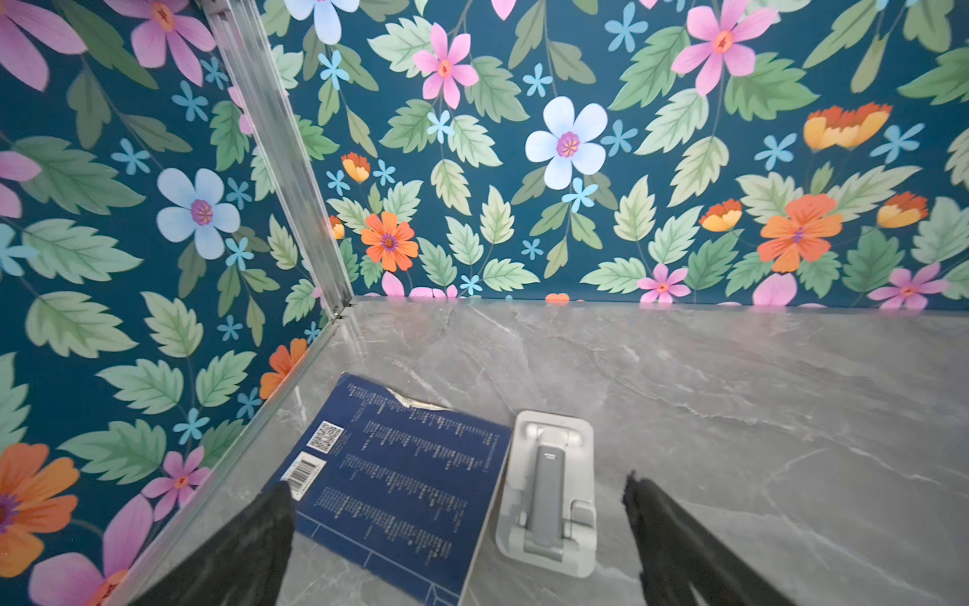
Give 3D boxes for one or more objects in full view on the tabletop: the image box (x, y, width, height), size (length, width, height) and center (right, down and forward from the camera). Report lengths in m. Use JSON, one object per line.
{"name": "white gray phone stand", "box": [496, 411, 101, 167], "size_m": [0.107, 0.065, 0.027], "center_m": [0.049, 0.127, 0.258]}

